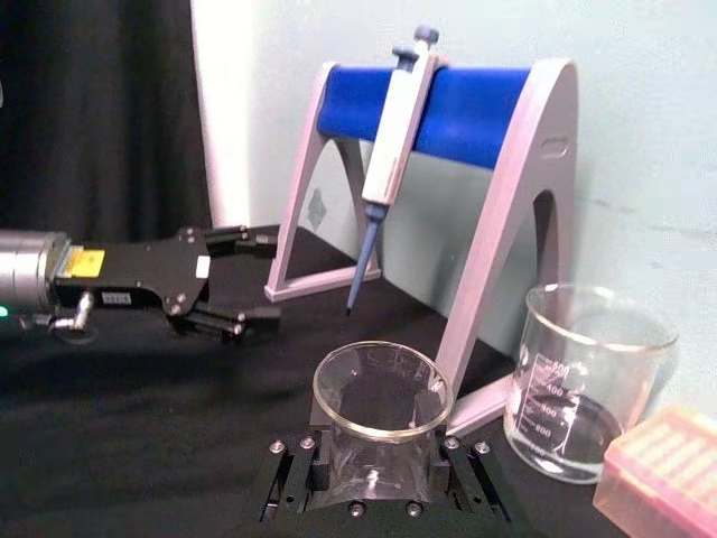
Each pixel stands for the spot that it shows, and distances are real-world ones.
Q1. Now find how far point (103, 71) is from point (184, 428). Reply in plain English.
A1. 74.7 cm

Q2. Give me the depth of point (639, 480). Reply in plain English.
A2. The camera is 26.3 cm from point (639, 480).

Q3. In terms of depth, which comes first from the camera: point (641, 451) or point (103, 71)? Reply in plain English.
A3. That would be point (641, 451).

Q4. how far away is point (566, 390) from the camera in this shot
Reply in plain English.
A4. That's 29.0 cm.

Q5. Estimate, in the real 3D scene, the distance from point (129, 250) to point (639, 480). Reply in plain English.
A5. Straight line: 36.6 cm.

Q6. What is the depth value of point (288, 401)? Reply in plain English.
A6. About 37.7 cm.

